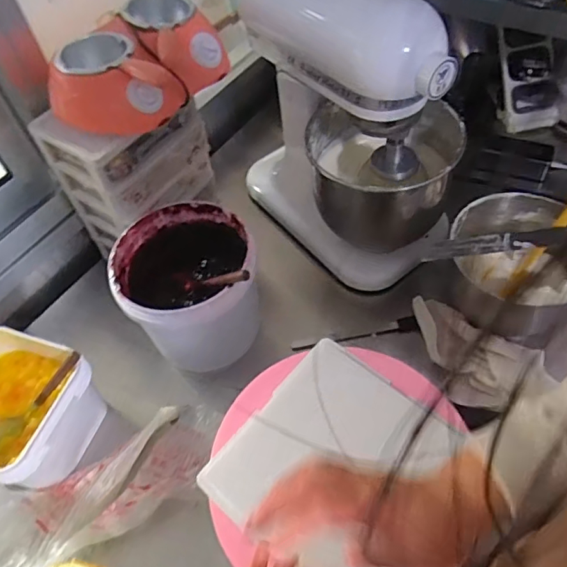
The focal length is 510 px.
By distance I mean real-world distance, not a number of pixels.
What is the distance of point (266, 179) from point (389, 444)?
0.544m

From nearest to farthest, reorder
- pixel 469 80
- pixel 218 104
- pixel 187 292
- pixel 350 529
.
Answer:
1. pixel 350 529
2. pixel 187 292
3. pixel 469 80
4. pixel 218 104

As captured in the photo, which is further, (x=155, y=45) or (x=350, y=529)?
(x=155, y=45)

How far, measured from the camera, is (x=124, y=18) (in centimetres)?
67.8

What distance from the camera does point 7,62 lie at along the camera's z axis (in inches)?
26.95

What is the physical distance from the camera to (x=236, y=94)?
3.553ft

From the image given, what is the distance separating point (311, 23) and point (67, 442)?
652 millimetres

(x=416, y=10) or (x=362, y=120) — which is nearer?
(x=416, y=10)

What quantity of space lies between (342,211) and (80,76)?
1.260ft

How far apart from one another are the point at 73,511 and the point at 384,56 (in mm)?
689

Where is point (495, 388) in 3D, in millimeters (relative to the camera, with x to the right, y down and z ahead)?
(291, 143, 705)

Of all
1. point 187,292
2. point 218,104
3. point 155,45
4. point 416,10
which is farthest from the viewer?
point 218,104

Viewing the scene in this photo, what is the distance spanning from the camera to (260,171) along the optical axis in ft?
3.139

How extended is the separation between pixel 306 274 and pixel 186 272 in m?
0.333

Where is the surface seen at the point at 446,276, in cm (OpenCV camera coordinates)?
(26.9, -1.2, 84.3)

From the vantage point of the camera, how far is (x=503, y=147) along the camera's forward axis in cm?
92.4

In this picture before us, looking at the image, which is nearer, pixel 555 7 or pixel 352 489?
pixel 352 489

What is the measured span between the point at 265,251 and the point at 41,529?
22.26 inches

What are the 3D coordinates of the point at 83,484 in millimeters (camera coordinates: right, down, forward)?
(-265, 266, 698)

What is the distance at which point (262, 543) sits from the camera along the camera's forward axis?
1.170ft

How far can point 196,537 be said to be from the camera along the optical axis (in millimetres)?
688

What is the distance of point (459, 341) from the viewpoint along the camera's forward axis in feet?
2.478

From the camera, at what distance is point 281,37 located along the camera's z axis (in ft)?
2.309
